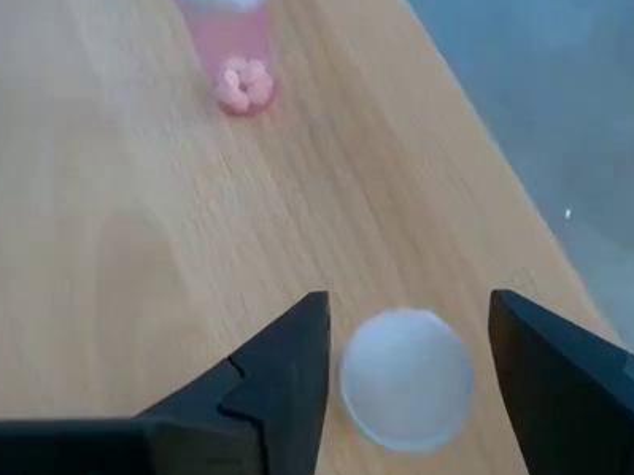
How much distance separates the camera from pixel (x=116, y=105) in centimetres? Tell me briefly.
Maybe 18.5 cm.
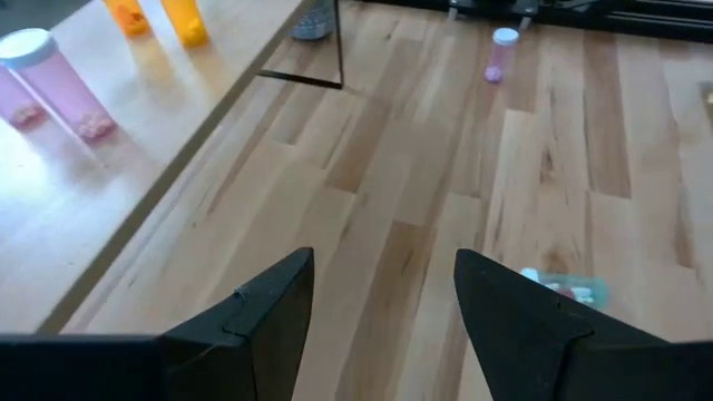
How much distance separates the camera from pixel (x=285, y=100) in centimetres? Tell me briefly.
Maybe 46.1 cm.
